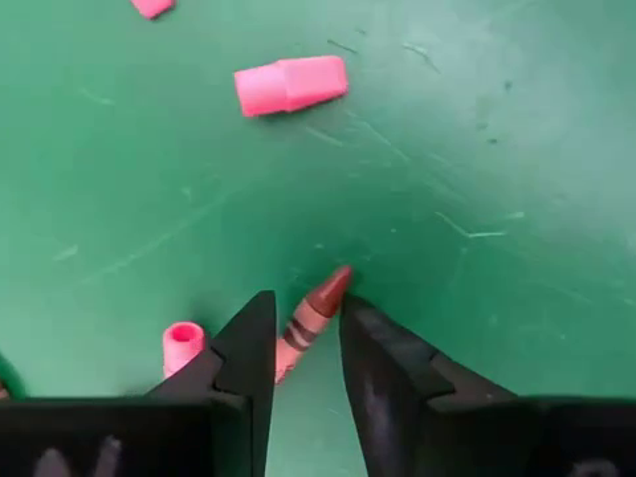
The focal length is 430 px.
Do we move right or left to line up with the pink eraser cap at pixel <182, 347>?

Looks like left.

